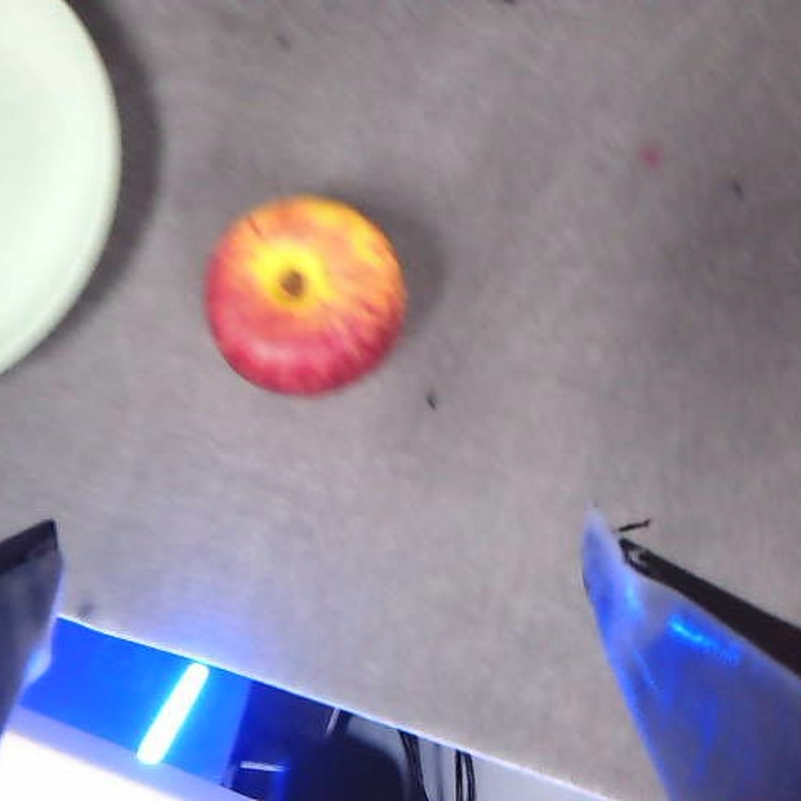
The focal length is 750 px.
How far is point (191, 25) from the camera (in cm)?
32.0
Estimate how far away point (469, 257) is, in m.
0.309
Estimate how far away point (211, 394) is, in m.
0.312
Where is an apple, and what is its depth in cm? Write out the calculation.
Pixel: (304, 279)
Opposite edges: (280, 199), (328, 390)
Apparent span = sqrt((328 - 280)**2 + (390 - 199)**2) = 197 px
Actual span ~ 6.7 cm
Depth = focal length * actual span / apparent span = 750 * 6.7 / 197 = 25.5 cm
